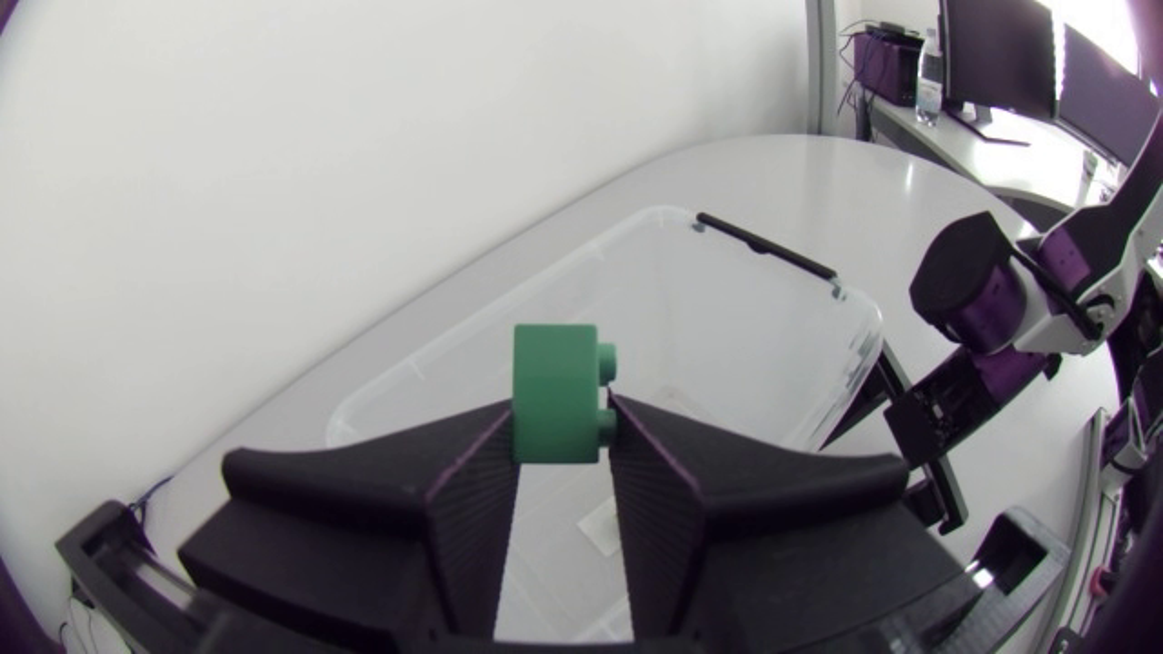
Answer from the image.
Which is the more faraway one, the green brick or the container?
The container
